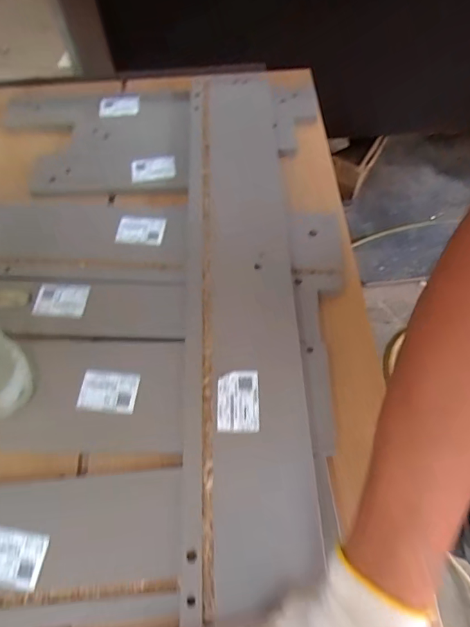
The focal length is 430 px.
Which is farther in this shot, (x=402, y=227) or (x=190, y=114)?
(x=402, y=227)

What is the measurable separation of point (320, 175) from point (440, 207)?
0.955m

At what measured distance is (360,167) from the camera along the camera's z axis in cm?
128.2

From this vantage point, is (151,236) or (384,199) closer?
(151,236)

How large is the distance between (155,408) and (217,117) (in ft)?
1.452

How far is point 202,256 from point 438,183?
119.5 centimetres

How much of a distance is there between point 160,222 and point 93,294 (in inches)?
5.13

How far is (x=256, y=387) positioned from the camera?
1.408ft

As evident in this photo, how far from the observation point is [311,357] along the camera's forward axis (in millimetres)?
463

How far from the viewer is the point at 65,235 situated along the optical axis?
53.8 centimetres

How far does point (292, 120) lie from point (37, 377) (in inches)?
20.21

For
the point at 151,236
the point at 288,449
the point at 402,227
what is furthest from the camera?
the point at 402,227

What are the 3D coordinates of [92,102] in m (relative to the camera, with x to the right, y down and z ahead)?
(-0.224, -0.331, 0.678)

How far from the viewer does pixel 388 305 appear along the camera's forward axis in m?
1.262

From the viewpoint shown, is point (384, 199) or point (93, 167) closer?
point (93, 167)

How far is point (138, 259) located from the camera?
1.713 feet

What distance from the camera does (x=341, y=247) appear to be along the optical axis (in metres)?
0.539

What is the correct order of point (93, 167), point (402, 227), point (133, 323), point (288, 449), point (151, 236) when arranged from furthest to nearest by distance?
1. point (402, 227)
2. point (93, 167)
3. point (151, 236)
4. point (133, 323)
5. point (288, 449)

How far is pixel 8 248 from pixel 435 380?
506 millimetres

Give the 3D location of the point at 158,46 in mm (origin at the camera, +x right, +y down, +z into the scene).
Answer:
(-142, -493, 805)

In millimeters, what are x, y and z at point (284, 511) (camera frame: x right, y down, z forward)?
(47, 189, 405)

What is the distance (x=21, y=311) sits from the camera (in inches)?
19.27

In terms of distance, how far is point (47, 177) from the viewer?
1.943 ft
